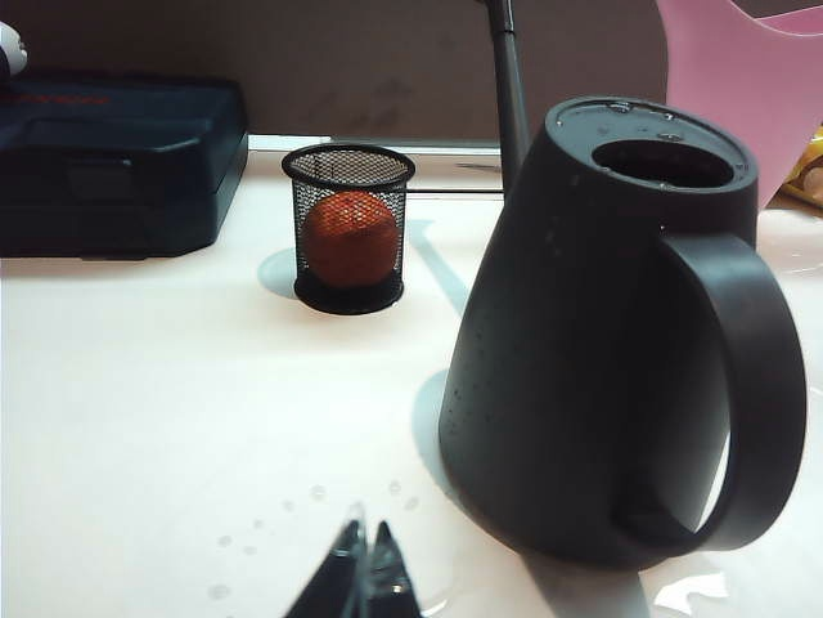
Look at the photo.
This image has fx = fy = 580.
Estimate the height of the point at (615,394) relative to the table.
0.093 meters

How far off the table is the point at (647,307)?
0.126 meters

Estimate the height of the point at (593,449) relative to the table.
0.068 meters

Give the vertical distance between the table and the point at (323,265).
0.037 meters

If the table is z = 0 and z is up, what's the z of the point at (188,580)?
0.000 meters

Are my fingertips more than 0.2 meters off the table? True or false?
false

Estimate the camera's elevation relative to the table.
0.225 meters

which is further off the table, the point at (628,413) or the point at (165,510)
the point at (628,413)

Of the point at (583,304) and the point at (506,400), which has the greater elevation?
the point at (583,304)

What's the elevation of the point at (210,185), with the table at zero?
0.051 meters

